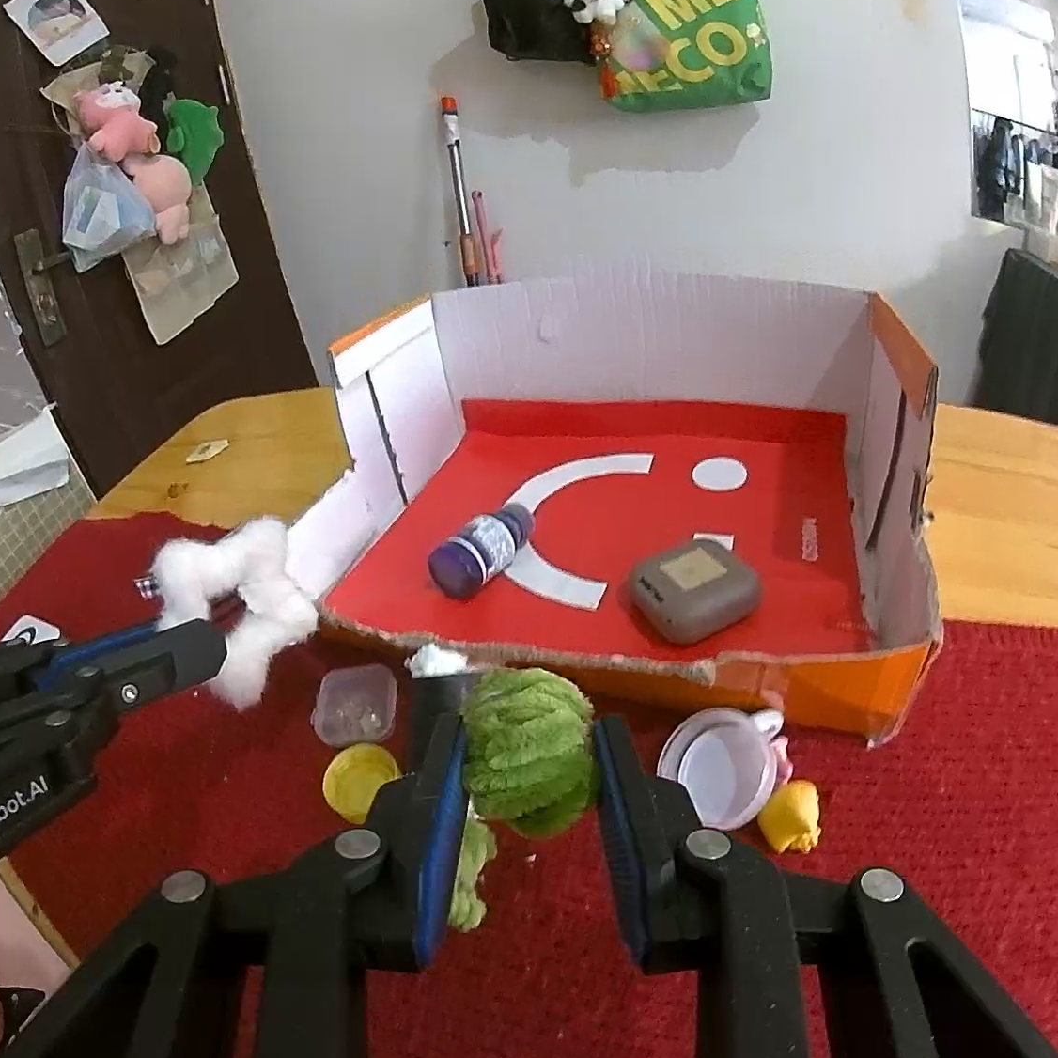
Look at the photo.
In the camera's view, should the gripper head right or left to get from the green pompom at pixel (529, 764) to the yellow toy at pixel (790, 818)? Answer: Right
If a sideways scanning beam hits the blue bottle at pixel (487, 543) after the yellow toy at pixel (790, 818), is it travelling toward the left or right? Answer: Left
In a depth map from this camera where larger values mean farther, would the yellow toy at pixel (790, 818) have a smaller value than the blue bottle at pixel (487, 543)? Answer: Yes
